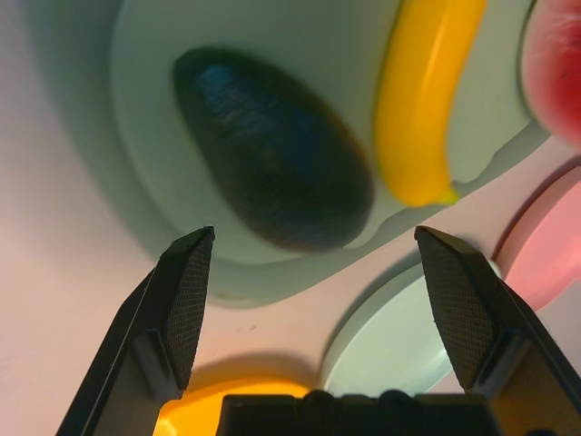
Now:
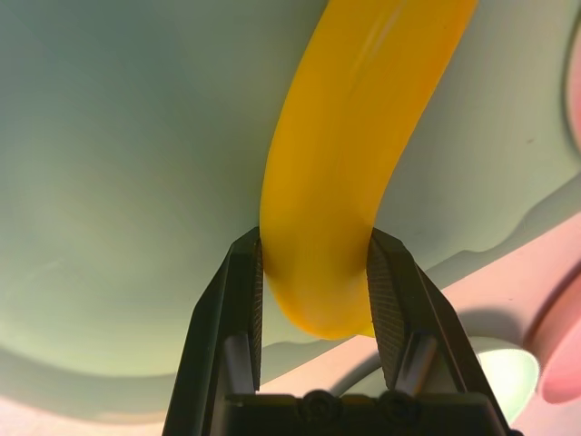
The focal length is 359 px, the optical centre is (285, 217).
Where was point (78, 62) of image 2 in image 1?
[253, 22]
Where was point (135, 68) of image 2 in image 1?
[281, 30]
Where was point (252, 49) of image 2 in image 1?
[344, 25]
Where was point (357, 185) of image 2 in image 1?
[402, 111]
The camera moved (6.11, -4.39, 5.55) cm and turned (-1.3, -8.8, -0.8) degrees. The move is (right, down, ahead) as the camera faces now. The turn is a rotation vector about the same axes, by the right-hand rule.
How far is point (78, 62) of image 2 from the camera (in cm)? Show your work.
Same point in image 1: (253, 22)
Lens distortion: small
Without the rotation = (253, 22) rotated by (1.3, 8.8, 0.8) degrees = (311, 12)
Disparity in x = 311 - 78 = 233 px
Pixels from centre = 311 - 285 = 26 px
Depth = (focal length * move right - pixels from centre * move ahead) / disparity = (359 * 6.11 - 26 * 5.55) / 233 = (2193.49 - 144.3) / 233 = 2049.19 / 233 = 8.8 cm
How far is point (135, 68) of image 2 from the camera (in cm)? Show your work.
Same point in image 1: (281, 30)
Lens distortion: small
Without the rotation = (281, 30) rotated by (1.3, 8.8, 0.8) degrees = (340, 18)
Disparity in x = 340 - 135 = 205 px
Pixels from centre = 340 - 285 = 55 px
Depth = (focal length * move right - pixels from centre * move ahead) / disparity = (359 * 6.11 - 55 * 5.55) / 205 = (2193.49 - 305.25) / 205 = 1888.24 / 205 = 9.2 cm
